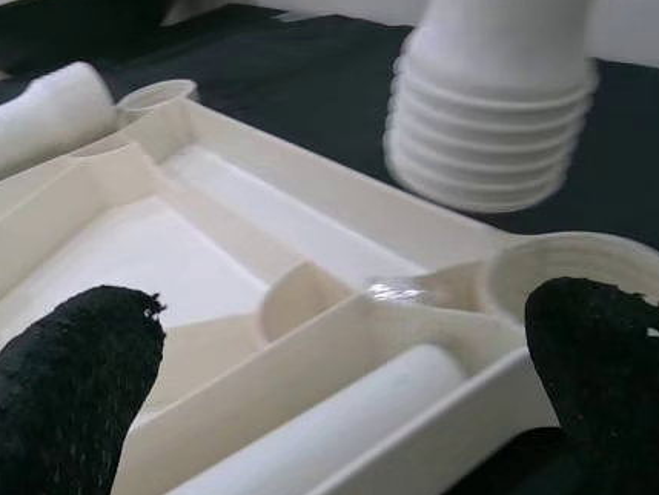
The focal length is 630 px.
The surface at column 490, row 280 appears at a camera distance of 185 mm.
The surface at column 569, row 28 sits 158 mm from the camera.
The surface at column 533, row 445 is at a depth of 180 mm.
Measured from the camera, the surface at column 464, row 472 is 164 mm away.
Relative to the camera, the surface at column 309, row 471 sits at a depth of 154 mm.
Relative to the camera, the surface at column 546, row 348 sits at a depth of 96 mm.
